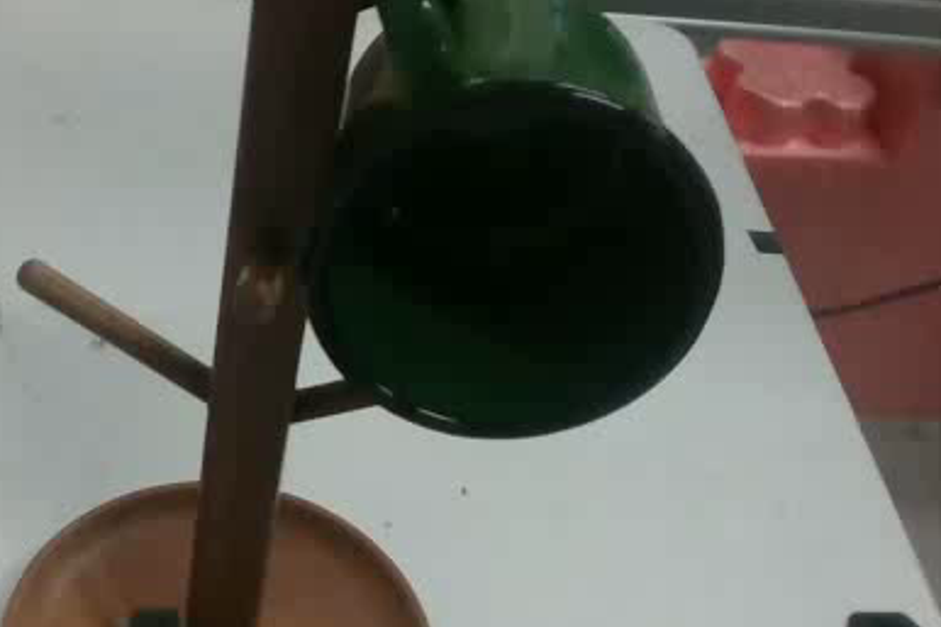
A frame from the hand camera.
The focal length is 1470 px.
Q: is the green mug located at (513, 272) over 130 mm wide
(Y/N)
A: N
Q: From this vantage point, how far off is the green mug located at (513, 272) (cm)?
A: approx. 38.5 cm
